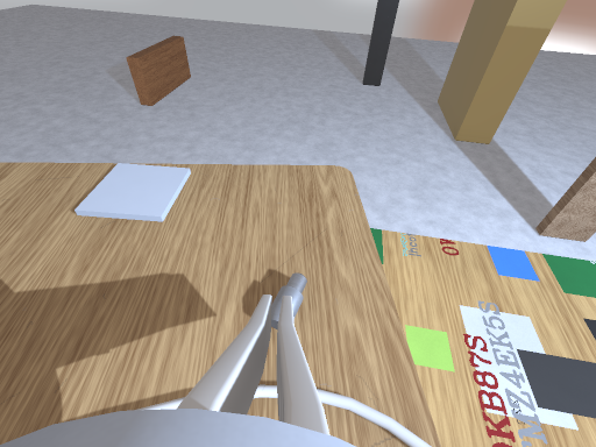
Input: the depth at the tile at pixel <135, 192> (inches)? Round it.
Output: 10 in
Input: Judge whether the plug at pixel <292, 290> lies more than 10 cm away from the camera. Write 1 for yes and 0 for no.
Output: 1
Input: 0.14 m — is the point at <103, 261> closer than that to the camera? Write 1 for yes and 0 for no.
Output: 0
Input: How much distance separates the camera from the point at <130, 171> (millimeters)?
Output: 270 mm
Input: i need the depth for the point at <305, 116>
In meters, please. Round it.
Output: 1.89 m
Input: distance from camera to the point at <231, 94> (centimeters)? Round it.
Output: 210 cm
